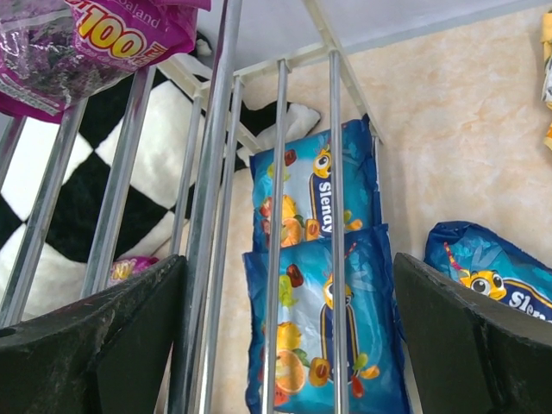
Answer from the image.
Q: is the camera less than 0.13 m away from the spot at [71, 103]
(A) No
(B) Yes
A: (A) No
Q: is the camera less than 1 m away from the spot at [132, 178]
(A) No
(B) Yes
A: (B) Yes
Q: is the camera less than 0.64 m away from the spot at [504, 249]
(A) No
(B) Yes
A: (B) Yes
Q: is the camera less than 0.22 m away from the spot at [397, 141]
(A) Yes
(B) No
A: (B) No
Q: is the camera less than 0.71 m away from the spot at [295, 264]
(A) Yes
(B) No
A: (A) Yes
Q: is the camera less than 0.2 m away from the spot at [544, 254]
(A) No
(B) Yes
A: (A) No
